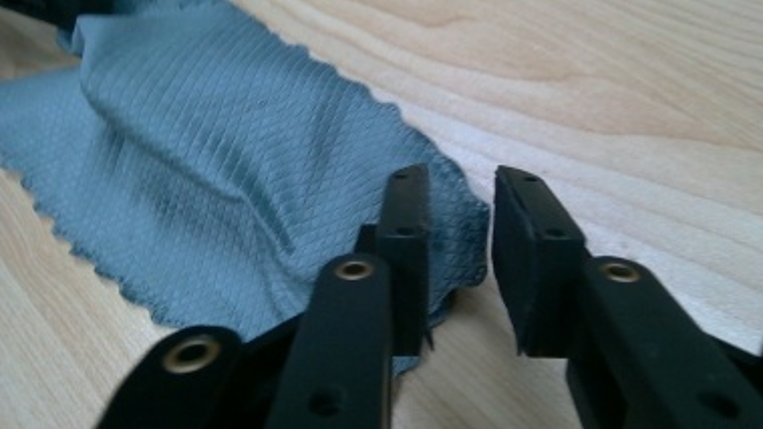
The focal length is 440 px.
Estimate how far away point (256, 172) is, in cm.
13.1
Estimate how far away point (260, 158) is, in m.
0.13
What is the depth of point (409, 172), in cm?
10.3
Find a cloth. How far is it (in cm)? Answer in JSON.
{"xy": [206, 154], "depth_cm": 13.3}
